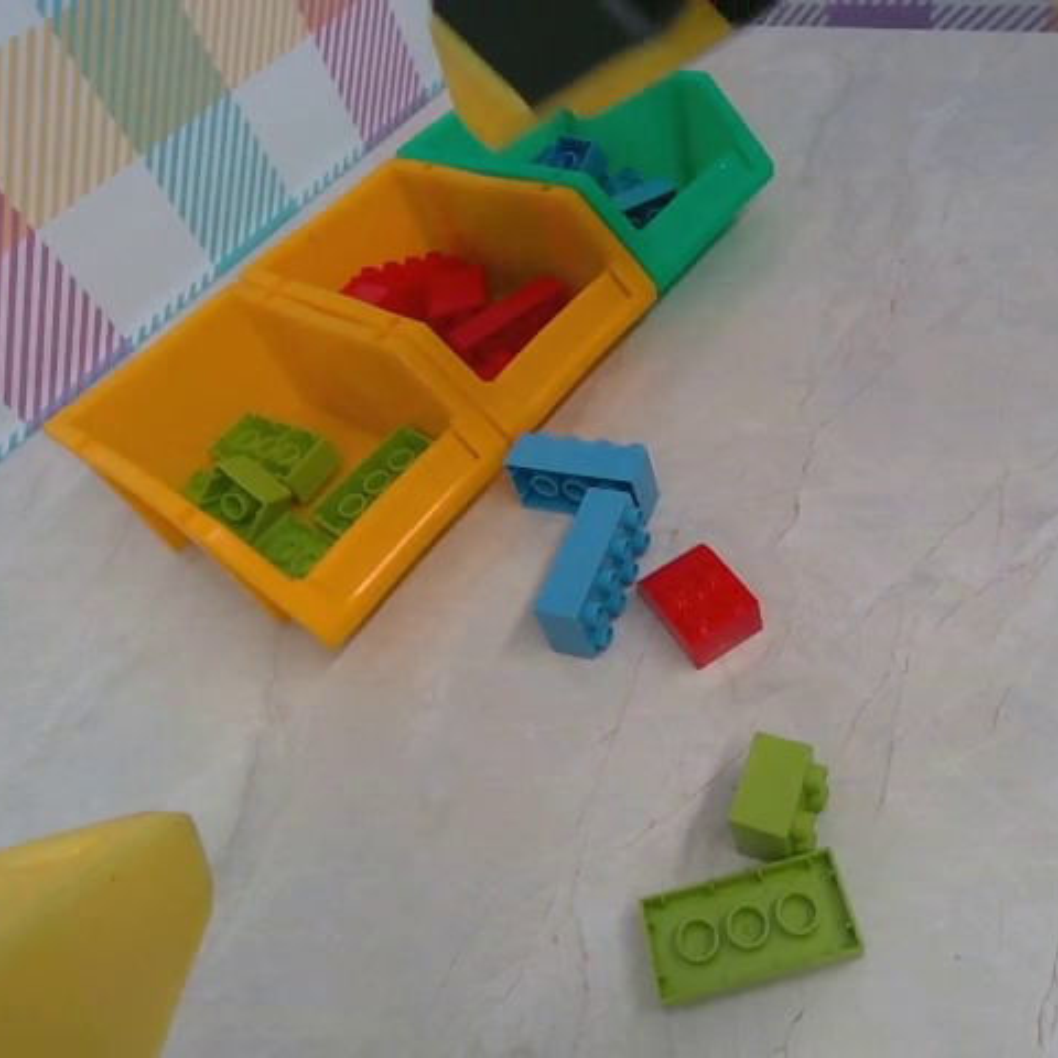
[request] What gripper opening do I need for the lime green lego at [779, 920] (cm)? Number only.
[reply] 3.2
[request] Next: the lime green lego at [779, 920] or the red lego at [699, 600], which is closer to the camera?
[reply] lime green lego
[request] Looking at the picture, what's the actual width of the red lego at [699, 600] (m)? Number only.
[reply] 0.033
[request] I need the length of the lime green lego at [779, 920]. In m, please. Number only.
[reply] 0.064
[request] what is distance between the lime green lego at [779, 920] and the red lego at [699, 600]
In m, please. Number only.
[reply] 0.118
